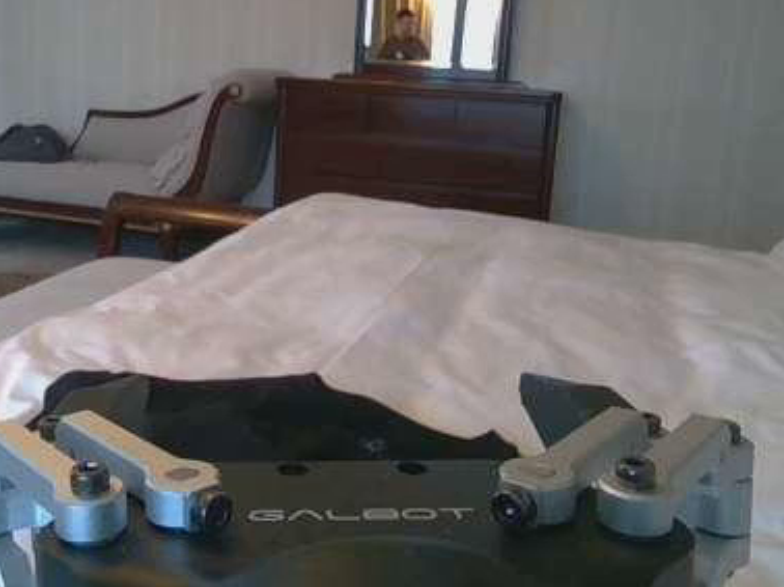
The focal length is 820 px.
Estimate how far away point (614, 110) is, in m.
3.335
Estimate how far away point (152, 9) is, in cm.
387.3
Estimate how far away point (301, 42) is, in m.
3.682
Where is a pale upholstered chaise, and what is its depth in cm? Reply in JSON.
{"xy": [198, 146], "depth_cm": 319.9}
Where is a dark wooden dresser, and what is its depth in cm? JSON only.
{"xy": [469, 146], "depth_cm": 311.6}
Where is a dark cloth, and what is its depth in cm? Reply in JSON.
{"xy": [28, 142], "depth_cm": 385.6}
